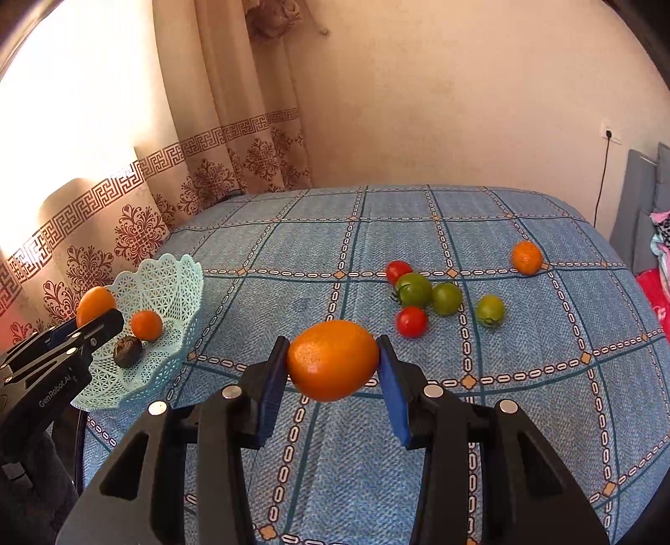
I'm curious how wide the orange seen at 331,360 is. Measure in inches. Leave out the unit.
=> 1.5
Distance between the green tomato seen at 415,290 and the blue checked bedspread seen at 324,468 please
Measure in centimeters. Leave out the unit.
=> 16.2
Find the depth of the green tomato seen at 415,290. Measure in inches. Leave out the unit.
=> 8.6
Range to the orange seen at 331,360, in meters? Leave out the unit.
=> 0.098
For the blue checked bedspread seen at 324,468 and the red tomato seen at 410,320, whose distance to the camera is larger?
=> red tomato
